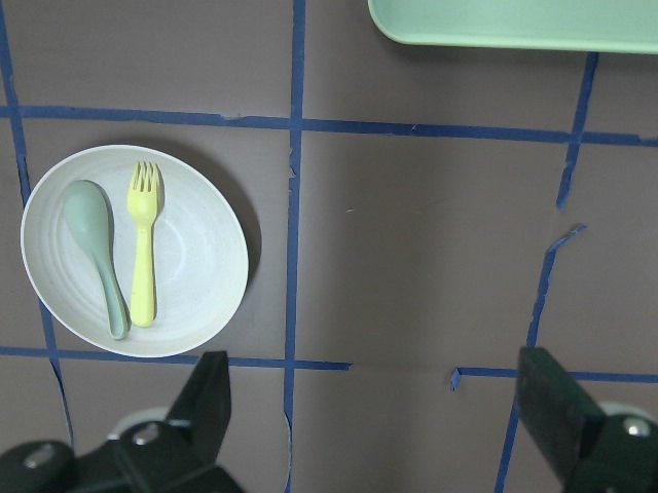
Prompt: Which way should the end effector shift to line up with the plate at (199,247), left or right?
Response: left

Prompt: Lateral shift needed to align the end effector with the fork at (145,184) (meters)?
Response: left: 0.183 meters

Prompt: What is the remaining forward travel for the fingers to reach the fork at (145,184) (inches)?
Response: 10.4 inches

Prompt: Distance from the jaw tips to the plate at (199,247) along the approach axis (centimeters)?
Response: 28.4 centimeters

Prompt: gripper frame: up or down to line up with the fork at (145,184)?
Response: up

